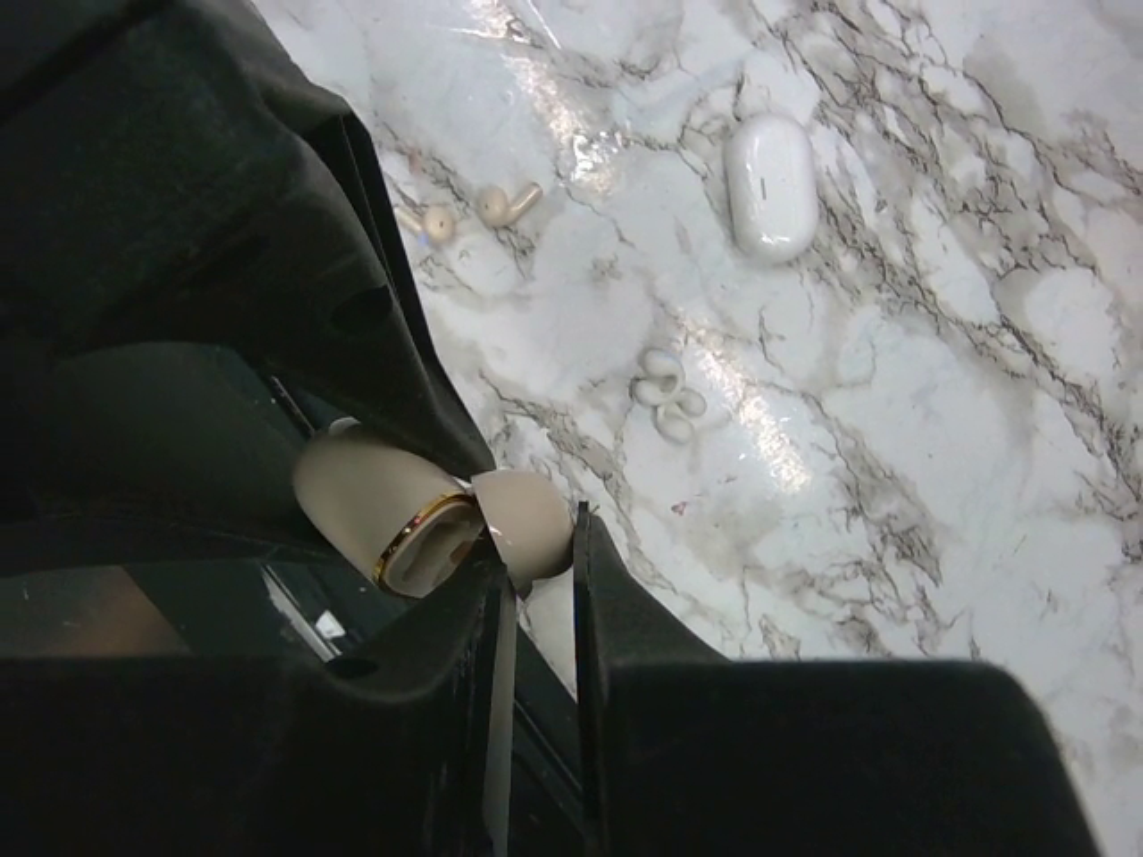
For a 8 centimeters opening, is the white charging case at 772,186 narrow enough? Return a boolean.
True

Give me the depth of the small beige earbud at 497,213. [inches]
Around 13.1 inches.

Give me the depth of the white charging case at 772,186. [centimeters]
Estimated at 32.1 centimeters.

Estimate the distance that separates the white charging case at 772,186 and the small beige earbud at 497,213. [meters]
Roughly 0.129 meters.

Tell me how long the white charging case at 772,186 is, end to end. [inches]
That's around 2.6 inches.

